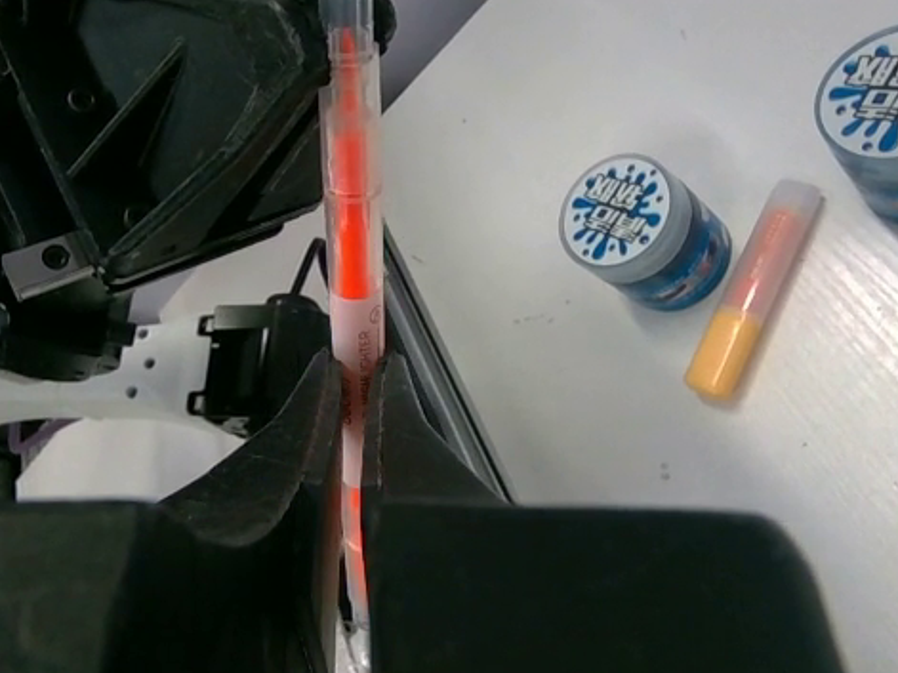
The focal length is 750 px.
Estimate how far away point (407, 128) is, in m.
0.622
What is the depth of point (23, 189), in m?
0.175
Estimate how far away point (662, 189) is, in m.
0.358
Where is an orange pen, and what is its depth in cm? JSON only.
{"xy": [349, 101], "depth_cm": 11.8}
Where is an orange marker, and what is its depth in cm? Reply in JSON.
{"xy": [731, 336], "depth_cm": 36.5}
